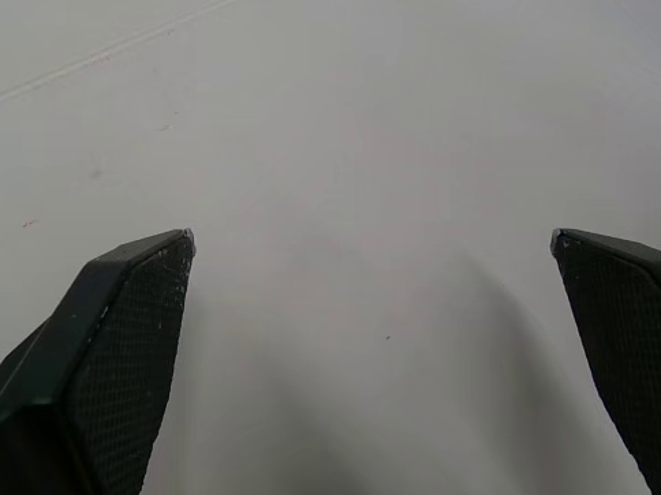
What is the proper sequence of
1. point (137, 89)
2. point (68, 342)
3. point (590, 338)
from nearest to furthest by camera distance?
point (68, 342) < point (590, 338) < point (137, 89)

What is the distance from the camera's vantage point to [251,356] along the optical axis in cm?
11.2

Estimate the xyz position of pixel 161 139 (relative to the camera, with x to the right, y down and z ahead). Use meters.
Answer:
(-0.046, -0.030, 0.146)

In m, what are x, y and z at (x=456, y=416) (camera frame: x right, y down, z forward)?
(0.025, 0.034, 0.109)

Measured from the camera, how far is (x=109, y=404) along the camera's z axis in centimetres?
6.6

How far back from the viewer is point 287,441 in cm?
10.4

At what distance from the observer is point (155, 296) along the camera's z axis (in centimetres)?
8.2

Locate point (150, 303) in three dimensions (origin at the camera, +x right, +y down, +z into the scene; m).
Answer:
(-0.027, 0.008, 0.080)

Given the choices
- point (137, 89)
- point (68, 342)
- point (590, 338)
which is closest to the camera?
point (68, 342)

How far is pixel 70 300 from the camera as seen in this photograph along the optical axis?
68mm

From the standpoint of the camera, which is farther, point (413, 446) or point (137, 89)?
point (137, 89)

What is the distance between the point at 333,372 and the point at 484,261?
4.2 centimetres

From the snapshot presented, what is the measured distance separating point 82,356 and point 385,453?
65 millimetres

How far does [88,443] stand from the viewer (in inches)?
2.42

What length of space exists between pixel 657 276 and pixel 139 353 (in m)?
0.072

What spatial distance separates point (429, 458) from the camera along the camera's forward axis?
105mm

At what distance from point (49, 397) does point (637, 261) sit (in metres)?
0.077

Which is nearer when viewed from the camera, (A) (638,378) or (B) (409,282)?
(A) (638,378)

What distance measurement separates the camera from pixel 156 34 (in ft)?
0.566

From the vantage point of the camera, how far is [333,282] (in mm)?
123

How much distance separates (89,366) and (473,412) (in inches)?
2.98

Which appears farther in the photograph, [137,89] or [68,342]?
[137,89]

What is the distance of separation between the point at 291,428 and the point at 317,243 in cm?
4.2
